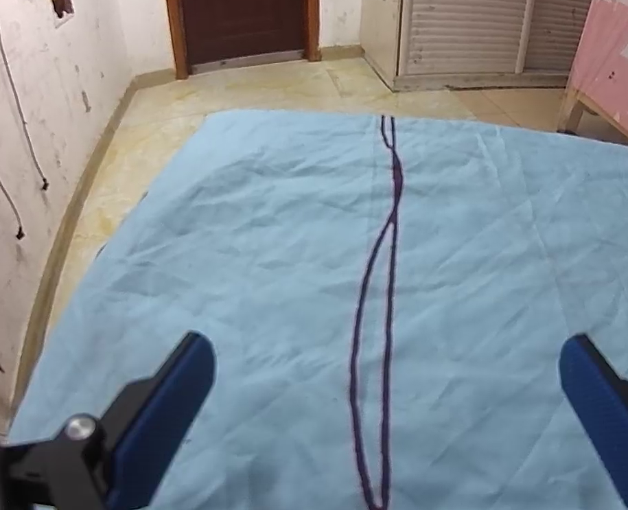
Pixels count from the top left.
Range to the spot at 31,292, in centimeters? Its depth is about 104.9 centimeters.
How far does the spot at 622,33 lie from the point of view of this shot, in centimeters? It's roughly 117.7 centimeters from the lens.
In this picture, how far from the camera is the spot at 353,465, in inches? It's 5.0 inches away.
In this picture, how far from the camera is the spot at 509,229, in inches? It's roughly 8.1 inches from the lens.
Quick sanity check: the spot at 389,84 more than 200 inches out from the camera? nope
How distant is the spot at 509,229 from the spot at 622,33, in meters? It's about 1.705 meters.
